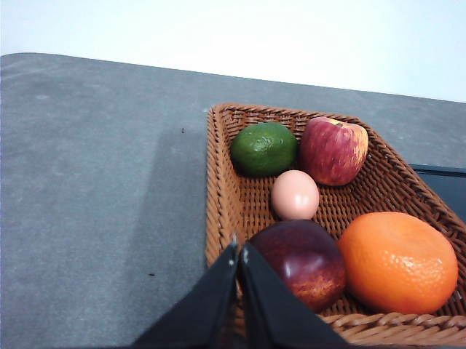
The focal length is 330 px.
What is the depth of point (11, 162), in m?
0.347
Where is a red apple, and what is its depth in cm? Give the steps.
Pixel: (334, 150)
Opposite edges: (300, 144), (364, 160)
Size in pixels = √((364 − 300)² + (160 − 144)²) = 66 px
True size ≈ 6.8 cm
Distance = focal length × true size / size in pixels = 330 × 6.8 / 66 = 34.0 cm
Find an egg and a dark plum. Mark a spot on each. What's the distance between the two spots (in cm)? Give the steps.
Egg: at (295, 193), depth ≈ 28.6 cm
Dark plum: at (306, 262), depth ≈ 19.4 cm
Gap across the image ≈ 3.6 cm
Depth gap = 28.6 − 19.4 = 9.2 cm
Total distance = √(gap across the image² + depth gap²) = √(3.6² + 9.2²) = 9.9 cm
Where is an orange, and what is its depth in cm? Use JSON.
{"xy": [400, 262], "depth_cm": 20.7}
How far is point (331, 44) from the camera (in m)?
0.697
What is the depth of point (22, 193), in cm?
30.9
